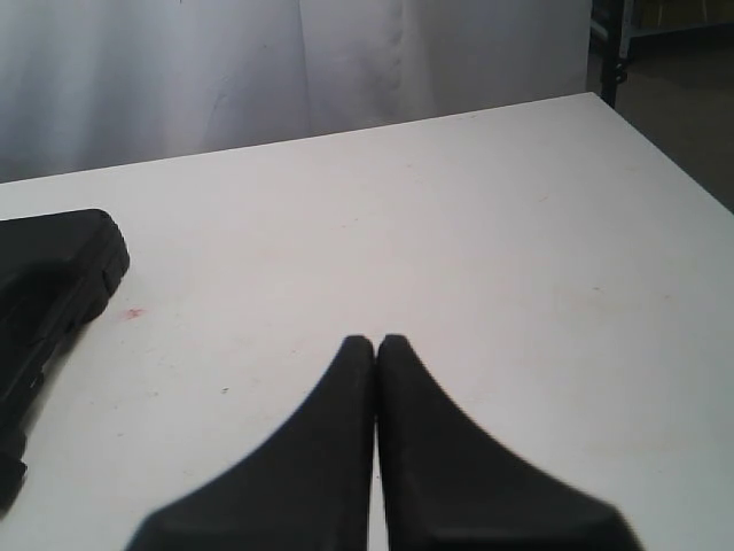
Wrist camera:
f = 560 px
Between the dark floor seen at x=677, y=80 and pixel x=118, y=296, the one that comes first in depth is pixel x=118, y=296.
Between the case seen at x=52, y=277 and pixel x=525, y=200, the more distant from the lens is pixel x=525, y=200.
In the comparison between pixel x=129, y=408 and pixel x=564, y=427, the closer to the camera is pixel x=564, y=427.
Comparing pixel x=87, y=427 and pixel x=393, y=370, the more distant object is pixel x=87, y=427.
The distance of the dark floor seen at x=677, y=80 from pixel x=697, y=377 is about two hundred fifty-five centimetres.
